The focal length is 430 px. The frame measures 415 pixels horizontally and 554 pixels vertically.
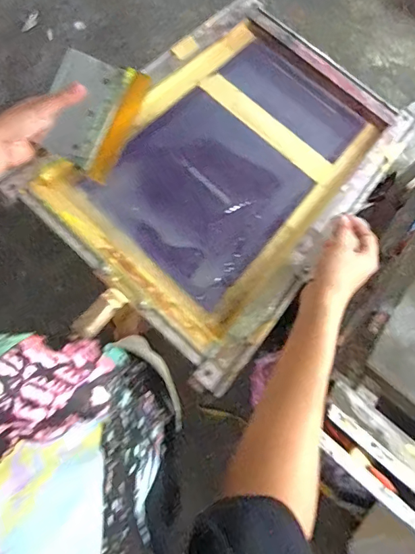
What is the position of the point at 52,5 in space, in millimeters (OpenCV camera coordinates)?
(-765, -1335, 1854)

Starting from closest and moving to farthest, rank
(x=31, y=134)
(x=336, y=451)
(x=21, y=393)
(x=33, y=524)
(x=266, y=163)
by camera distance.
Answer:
(x=33, y=524), (x=21, y=393), (x=31, y=134), (x=336, y=451), (x=266, y=163)

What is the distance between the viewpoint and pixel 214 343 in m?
0.561

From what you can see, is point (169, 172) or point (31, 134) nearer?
point (31, 134)

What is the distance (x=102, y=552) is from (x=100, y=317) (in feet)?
0.955

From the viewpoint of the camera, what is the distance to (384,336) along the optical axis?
0.646 meters

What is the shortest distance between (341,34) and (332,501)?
1.807 meters

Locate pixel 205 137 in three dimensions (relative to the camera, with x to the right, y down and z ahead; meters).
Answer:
(-0.003, -0.228, 0.655)

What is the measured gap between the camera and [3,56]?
185.2 cm

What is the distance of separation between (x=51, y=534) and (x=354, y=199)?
56.1cm

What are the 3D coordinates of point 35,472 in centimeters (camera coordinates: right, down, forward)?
(-10.5, 11.3, 29.0)

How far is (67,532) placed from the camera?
0.259 meters

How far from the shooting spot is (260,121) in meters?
0.698

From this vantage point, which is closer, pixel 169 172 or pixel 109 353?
pixel 109 353

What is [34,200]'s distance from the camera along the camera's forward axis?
0.560 metres

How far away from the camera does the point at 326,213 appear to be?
638mm

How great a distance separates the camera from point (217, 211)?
2.090ft

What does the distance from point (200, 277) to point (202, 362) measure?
11.3cm

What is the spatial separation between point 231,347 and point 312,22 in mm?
1853

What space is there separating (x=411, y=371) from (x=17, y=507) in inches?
21.34

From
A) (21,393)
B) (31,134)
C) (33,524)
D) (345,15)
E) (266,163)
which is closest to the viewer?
(33,524)

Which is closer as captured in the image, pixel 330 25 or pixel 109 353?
pixel 109 353

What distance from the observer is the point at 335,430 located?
591 mm
